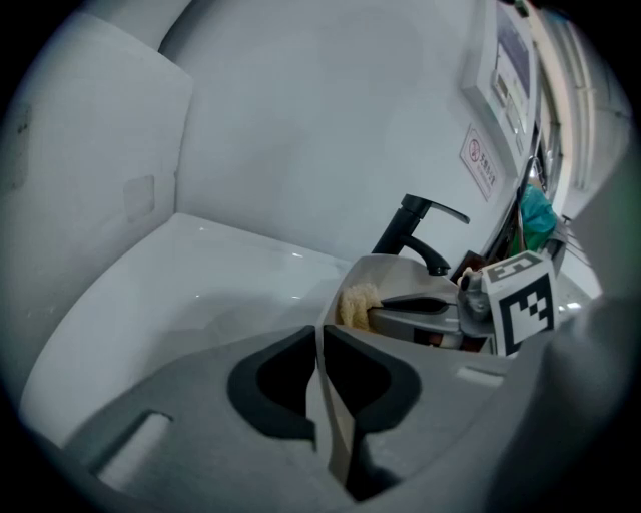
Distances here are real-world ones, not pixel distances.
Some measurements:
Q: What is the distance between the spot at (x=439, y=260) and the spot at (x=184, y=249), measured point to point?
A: Approximately 32.2 cm
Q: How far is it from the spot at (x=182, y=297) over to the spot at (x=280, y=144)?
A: Approximately 24.9 cm
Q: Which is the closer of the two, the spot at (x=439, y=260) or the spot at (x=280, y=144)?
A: The spot at (x=439, y=260)
